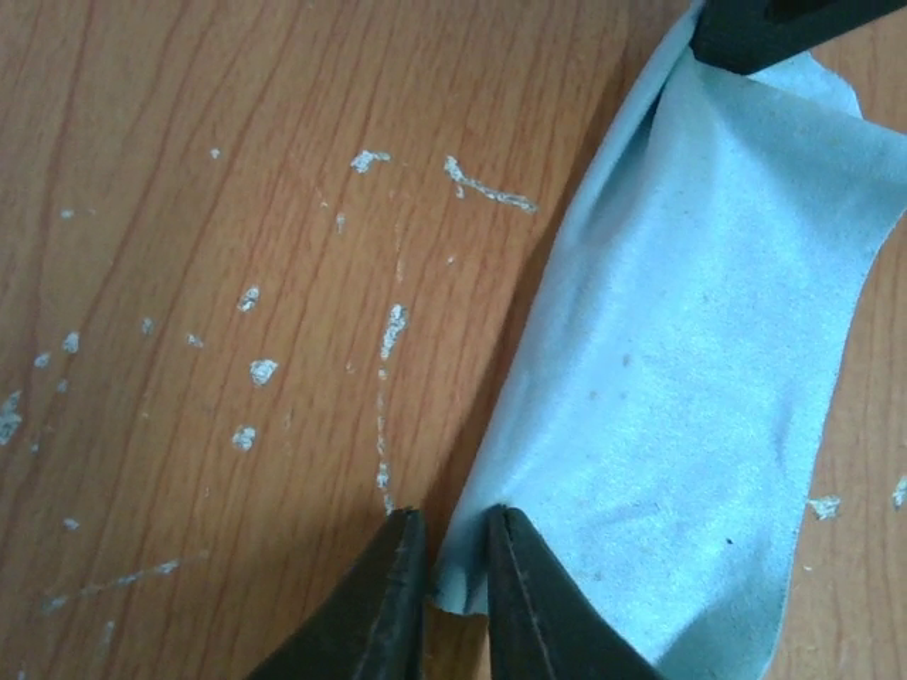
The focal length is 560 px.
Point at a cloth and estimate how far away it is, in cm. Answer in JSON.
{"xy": [654, 438], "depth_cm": 10.4}
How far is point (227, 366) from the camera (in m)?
0.100
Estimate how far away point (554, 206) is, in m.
0.113
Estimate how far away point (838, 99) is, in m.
0.121
